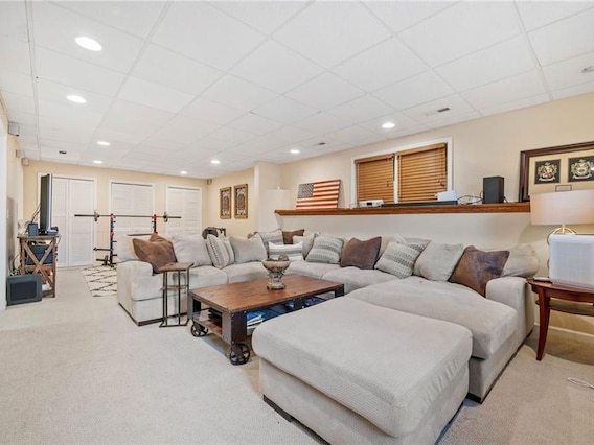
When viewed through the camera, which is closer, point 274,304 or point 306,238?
point 274,304

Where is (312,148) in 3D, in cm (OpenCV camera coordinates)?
(27, -131, 527)

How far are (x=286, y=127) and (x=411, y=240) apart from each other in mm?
2305

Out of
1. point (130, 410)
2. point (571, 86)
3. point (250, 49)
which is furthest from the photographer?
point (571, 86)

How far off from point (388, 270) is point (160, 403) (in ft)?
8.75

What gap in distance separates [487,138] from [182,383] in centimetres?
408

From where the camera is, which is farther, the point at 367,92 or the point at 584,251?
the point at 367,92

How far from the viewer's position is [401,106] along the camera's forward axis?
331 cm

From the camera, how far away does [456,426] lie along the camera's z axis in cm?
163

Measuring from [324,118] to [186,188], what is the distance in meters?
6.37

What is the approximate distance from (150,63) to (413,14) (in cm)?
203

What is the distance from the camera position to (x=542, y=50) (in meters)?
2.22

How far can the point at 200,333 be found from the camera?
2.89 m

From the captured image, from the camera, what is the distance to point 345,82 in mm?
2761

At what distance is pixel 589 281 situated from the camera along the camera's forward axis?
2.27m

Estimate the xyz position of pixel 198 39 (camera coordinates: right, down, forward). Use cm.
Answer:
(-70, -131, 212)

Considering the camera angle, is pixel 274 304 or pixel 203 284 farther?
pixel 203 284

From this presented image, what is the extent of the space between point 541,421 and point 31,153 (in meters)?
8.31

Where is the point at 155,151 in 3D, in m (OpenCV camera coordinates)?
(-2.66, -1.33, 5.63)

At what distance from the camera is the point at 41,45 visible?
2.23 m

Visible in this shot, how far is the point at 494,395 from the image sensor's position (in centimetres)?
192

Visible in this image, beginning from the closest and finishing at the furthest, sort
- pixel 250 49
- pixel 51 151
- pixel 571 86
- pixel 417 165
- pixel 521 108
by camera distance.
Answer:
pixel 250 49 < pixel 571 86 < pixel 521 108 < pixel 417 165 < pixel 51 151

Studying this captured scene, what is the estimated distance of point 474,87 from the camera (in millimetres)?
2831
